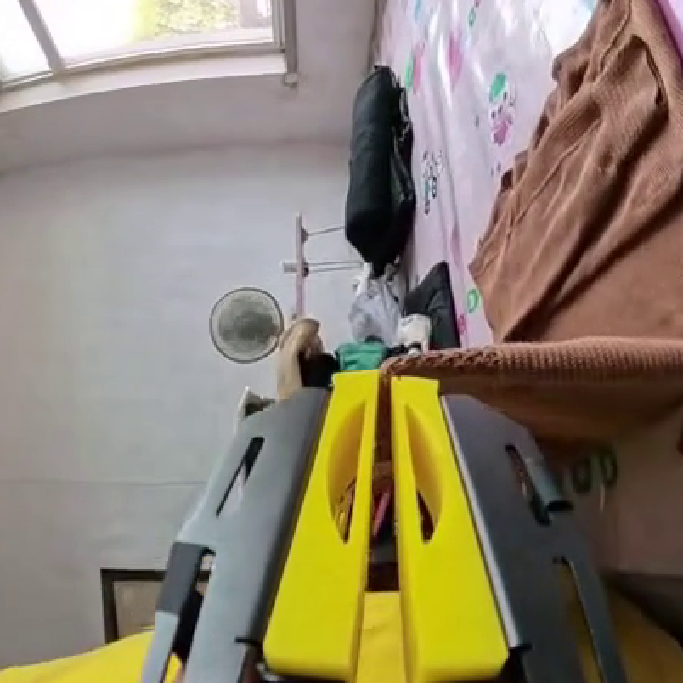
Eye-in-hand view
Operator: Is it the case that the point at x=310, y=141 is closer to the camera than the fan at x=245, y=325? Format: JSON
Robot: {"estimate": false}
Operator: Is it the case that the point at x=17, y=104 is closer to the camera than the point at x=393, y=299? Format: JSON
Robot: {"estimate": false}
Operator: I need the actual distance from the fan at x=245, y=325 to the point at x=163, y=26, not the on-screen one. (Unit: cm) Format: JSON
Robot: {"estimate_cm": 189}
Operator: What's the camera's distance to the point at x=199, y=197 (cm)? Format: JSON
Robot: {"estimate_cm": 258}
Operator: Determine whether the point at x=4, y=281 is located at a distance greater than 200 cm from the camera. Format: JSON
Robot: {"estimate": true}
